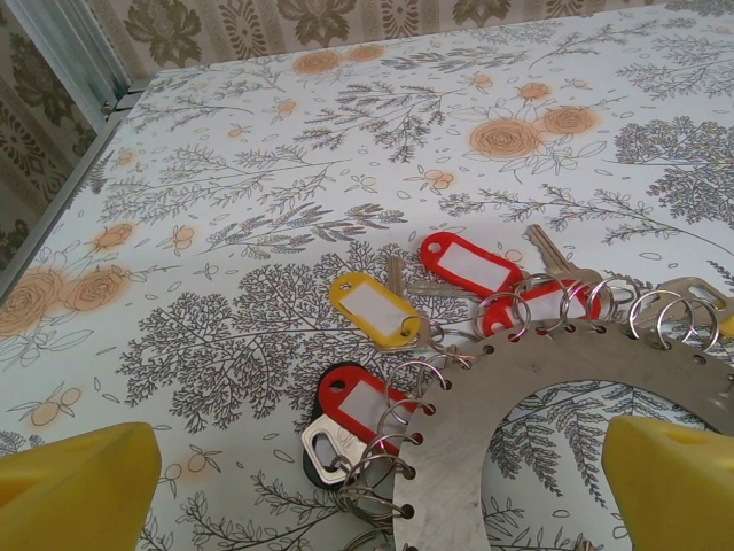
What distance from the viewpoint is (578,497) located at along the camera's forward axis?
0.142 m

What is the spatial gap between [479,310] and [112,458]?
0.145 meters

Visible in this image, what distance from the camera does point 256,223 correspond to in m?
0.247

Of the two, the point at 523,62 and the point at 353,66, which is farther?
the point at 353,66

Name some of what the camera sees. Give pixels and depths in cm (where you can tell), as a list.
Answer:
- red tag (470,265): 20.4 cm
- keyring (539,389)
- yellow tag (372,310): 19.8 cm

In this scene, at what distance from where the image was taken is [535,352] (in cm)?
17.1

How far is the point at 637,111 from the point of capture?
0.265 m

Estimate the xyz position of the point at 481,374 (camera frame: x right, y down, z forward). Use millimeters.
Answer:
(41, 37, 166)

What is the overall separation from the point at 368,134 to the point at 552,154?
11.2 centimetres

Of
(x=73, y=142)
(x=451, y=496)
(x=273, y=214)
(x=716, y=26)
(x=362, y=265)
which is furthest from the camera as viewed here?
(x=73, y=142)

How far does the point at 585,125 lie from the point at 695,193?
74 mm

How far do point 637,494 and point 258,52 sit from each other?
1.469 ft

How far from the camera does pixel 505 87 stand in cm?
30.1

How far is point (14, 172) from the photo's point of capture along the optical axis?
34.1 cm

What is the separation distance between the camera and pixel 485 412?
15.7cm

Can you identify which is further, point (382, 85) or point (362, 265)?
point (382, 85)

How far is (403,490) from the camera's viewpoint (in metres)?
0.143

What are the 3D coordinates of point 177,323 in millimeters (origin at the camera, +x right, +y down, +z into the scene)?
(-91, 22, 210)
